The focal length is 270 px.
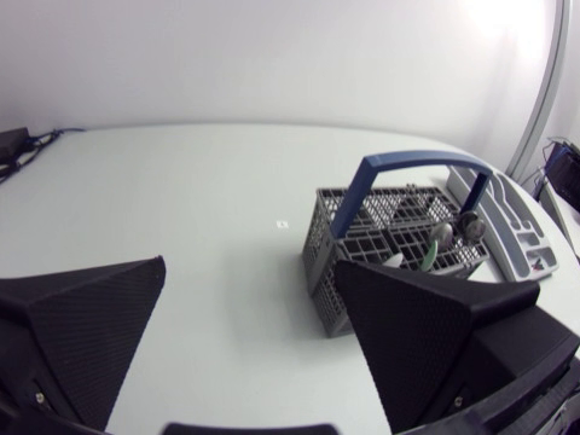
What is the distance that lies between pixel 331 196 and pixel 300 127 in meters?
0.453

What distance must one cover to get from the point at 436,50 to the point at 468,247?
0.690 meters

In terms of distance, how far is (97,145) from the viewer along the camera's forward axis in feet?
1.750

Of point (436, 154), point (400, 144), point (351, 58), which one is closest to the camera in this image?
point (436, 154)

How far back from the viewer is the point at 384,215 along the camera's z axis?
0.323m

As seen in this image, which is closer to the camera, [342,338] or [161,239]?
[342,338]

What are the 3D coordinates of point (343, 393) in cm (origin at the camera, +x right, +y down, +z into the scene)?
(6.9, 20.3, 26.8)

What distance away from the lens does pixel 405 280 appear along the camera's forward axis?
0.228 feet

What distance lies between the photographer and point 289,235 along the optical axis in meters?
0.437

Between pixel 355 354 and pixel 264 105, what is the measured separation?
2.036ft

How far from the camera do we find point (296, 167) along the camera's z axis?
0.578 m

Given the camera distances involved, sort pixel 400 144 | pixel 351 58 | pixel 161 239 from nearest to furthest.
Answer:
pixel 161 239 → pixel 351 58 → pixel 400 144

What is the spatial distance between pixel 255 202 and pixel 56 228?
14.31 inches

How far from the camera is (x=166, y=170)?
50.2 cm

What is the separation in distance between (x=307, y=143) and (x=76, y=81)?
635 millimetres

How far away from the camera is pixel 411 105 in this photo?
2.575 feet

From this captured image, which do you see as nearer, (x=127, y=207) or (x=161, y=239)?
(x=161, y=239)

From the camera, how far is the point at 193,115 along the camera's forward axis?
0.654 metres

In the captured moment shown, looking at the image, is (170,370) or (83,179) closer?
(170,370)

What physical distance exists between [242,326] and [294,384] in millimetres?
96

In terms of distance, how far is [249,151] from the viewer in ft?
1.964

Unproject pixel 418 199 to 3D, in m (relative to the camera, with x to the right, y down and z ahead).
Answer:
(0.183, -0.022, 0.358)

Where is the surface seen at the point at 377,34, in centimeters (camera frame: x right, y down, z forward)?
(25.8, -48.2, 59.6)
